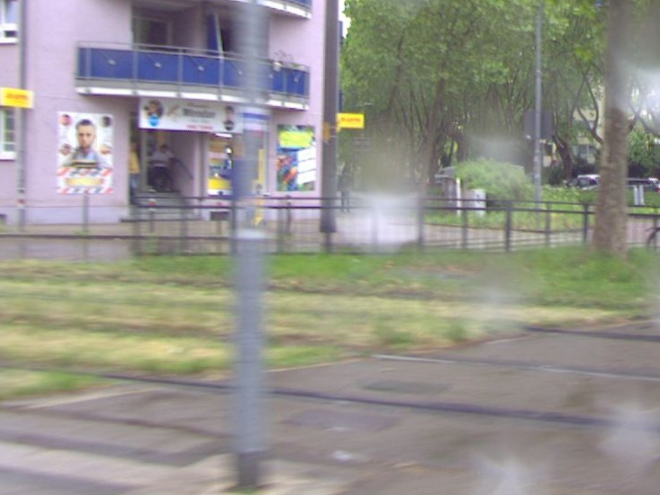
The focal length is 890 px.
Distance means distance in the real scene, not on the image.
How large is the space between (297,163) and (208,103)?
356cm

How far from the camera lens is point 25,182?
23858 millimetres

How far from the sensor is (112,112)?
24699 mm

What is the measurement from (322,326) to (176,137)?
1944 centimetres

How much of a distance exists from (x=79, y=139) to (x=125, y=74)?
198 centimetres

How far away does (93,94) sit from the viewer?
80.0 ft

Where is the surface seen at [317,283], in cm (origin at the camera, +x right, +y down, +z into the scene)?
(-12, 44, 1204)

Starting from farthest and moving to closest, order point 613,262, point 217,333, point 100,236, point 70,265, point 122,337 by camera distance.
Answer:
point 100,236, point 70,265, point 613,262, point 217,333, point 122,337

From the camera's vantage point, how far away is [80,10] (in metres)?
24.1

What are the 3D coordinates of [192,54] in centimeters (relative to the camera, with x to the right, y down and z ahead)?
(-363, -504, 2477)

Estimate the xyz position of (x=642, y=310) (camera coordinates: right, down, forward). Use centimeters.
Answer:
(339, 68, 938)

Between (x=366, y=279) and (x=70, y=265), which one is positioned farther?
(x=70, y=265)

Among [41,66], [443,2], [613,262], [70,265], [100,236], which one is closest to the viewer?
[613,262]

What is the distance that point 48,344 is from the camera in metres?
8.24

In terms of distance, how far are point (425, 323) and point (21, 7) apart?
1858 centimetres

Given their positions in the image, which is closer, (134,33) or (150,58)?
(150,58)

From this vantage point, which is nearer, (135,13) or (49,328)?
(49,328)

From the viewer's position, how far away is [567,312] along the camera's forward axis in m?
9.15

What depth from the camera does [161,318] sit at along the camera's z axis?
30.6ft

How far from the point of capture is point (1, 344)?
316 inches

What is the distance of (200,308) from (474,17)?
26604mm

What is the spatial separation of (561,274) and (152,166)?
57.6ft

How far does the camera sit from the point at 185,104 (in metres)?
25.4
